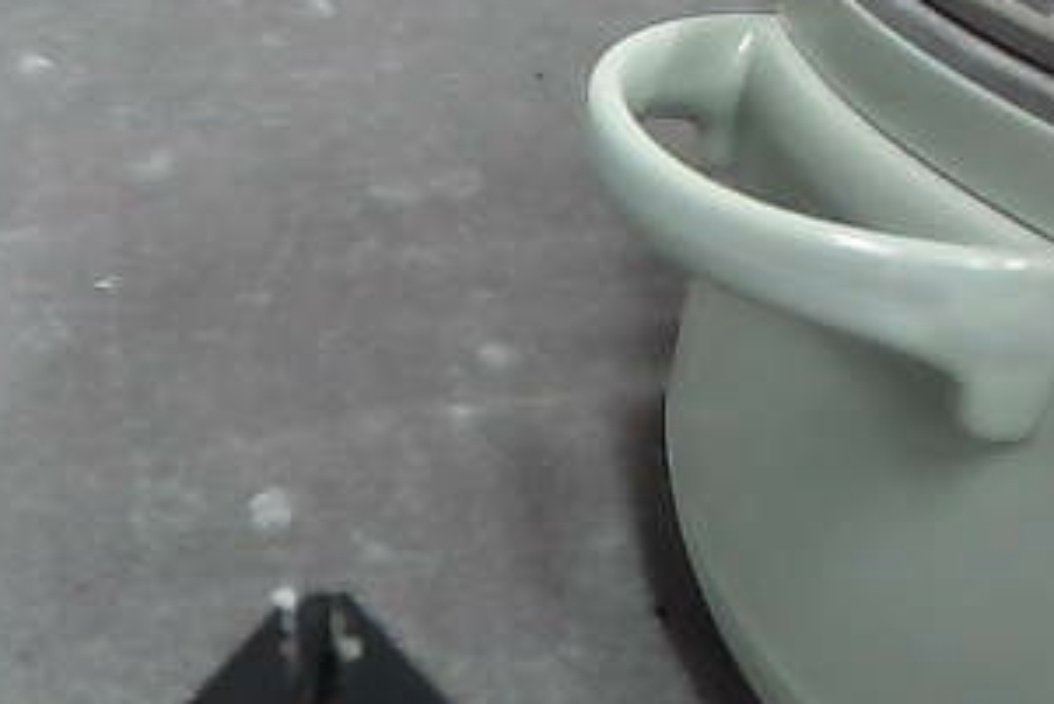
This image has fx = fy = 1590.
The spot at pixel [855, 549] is 6.6 centimetres above the tabletop.
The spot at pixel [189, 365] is 0.0 centimetres above the tabletop.
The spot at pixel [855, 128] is 12.0 centimetres above the tabletop.
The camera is 21.0 centimetres above the tabletop.
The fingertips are 11.4 centimetres off the tabletop.
